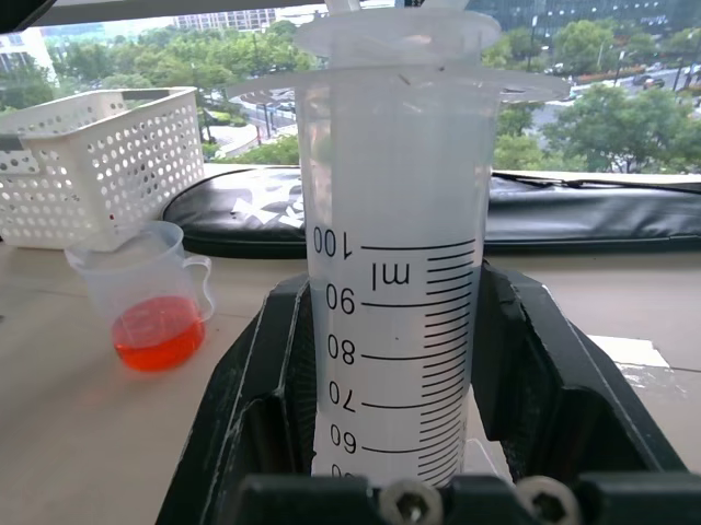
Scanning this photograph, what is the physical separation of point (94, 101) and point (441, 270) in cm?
60.8

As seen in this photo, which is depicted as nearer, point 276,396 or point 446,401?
point 276,396

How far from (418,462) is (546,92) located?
0.255 ft

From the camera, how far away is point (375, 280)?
77 mm

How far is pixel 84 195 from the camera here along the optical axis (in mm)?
398

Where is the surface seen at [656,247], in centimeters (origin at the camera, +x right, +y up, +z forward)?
(29.8, 1.6, 40.8)

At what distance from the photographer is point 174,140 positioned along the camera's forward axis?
480 mm

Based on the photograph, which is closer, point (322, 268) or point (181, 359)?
point (322, 268)

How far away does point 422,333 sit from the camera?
81 mm

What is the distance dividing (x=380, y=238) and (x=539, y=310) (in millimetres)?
29

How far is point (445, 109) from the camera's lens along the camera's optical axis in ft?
0.236

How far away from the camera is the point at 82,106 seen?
528 millimetres

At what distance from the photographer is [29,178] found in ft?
1.328

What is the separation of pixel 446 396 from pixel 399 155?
1.93 inches

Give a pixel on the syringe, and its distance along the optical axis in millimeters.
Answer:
[399,273], 77 millimeters

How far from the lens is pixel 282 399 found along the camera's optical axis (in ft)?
0.202

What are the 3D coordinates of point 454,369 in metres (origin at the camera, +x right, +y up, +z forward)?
(0.022, -0.021, 0.086)

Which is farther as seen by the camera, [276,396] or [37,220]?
[37,220]
